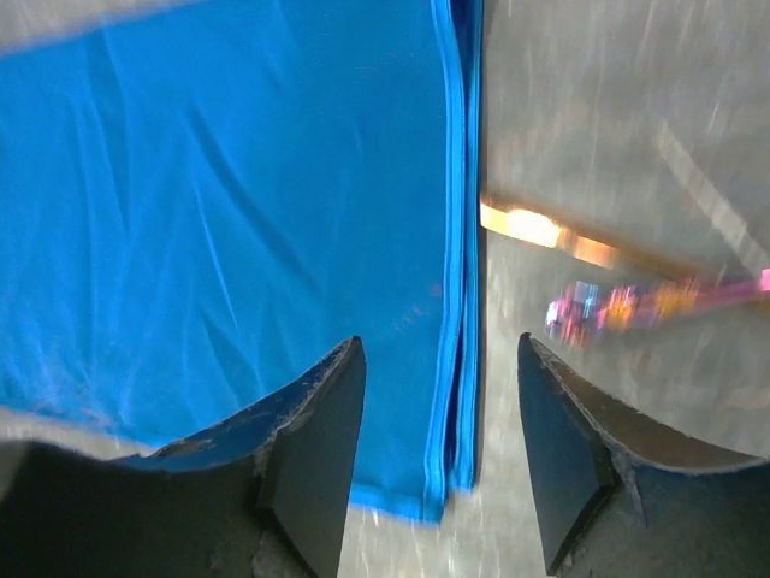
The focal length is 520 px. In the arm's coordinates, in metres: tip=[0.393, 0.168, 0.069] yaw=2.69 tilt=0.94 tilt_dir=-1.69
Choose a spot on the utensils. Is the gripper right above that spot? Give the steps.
Utensils: pixel (673, 295)
Going straight down, the gripper lands at: (506, 330)
Gap right in the image ≈ 0.060 m
Gap up in the image ≈ 0.014 m
Image right, in the arm's axes = (cos(yaw), sin(yaw)) = (cos(2.69), sin(2.69)) = (-0.900, 0.436)
Image up, in the arm's axes = (-sin(yaw), cos(yaw)) = (-0.436, -0.900)
Move = gap right × image right + gap up × image up = 0.060 × (-0.900, 0.436) + 0.014 × (-0.436, -0.900) = (-0.060, 0.014) m
New position = tip + move = (0.393, 0.168) + (-0.060, 0.014) = (0.333, 0.182) m
Distance to move = √((-0.060)² + 0.014²) = 0.062 m
Lined up (within 0.02 m)? 0.062 ≥ 0.02, so no
